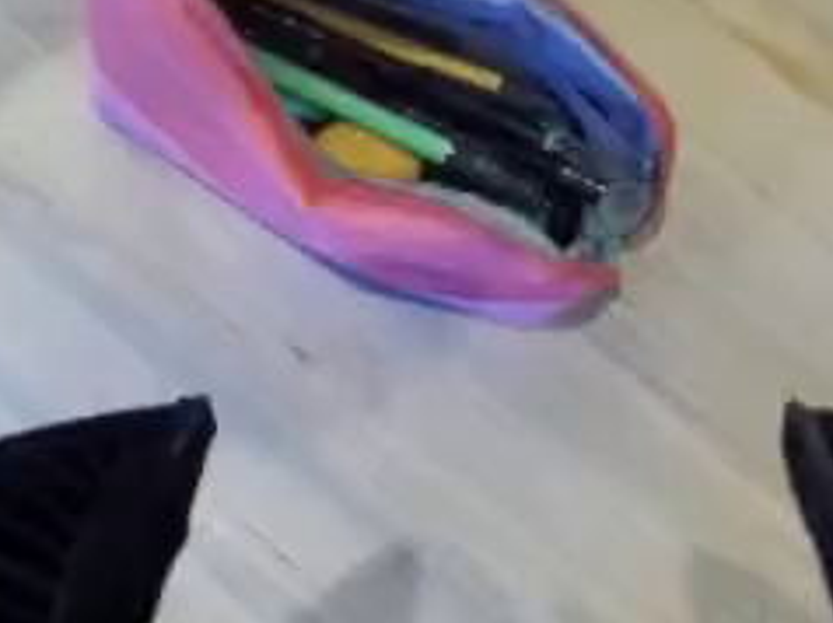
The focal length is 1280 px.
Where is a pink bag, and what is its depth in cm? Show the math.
Pixel: (442, 250)
Edge pixels: (92, 39), (666, 183)
Apparent size = sqrt((666 - 92)^2 + (183 - 39)^2) = 592 px
True size: about 21.4 cm
Distance = focal length * true size / apparent size = 1280 * 21.4 / 592 = 46.3 cm
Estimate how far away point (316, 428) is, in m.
0.488
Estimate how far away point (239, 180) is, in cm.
45.4
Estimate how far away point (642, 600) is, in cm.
48.4
